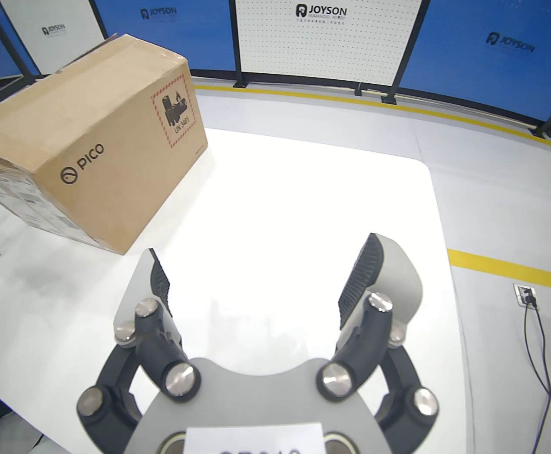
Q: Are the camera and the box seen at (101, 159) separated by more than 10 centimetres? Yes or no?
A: Yes.
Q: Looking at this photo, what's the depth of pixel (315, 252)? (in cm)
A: 31.2 centimetres.
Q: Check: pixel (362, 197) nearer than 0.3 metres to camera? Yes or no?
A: No.
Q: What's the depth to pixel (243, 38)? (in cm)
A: 187.0 centimetres.
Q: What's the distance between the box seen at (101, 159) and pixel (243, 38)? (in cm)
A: 235.1 centimetres.
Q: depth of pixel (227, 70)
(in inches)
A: 84.2 inches.
